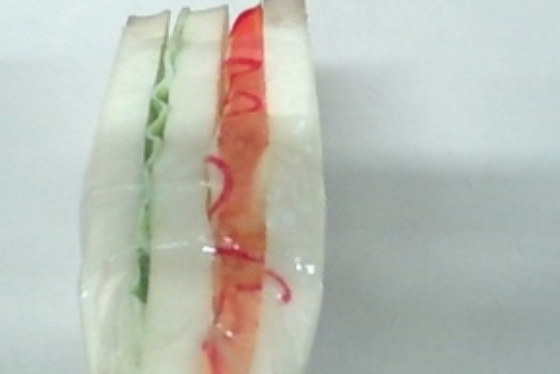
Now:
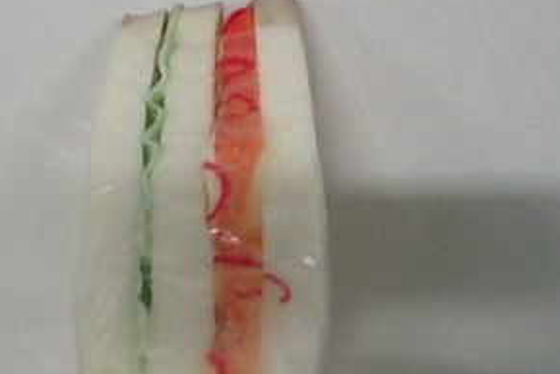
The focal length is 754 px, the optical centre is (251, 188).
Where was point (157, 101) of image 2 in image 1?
moved
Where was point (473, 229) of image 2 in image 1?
[424, 250]
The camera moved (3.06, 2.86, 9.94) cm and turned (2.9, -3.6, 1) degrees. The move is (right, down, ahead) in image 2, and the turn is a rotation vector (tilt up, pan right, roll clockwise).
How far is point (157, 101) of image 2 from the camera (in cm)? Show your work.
Match in image 1: it moved, so can't triangulate
Depth ≈ 16.8 cm
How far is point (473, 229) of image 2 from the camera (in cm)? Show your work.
Match in image 1: (424, 250)
Lens distortion: small
Corrected for the turn = (424, 250) rotated by (-2.9, 3.6, -1) degrees = (477, 286)
Parallax in y = 286 - 229 = 57 px
Pixels from centre = 286 - 188 = 98 px
Depth = (focal length · move down - pixels from centre · move ahead) / parallax = (754 · 2.86 - 98 · 9.94) / 57 = (2156.44 - 974.12) / 57 = 1182.32 / 57 = 20.7 cm
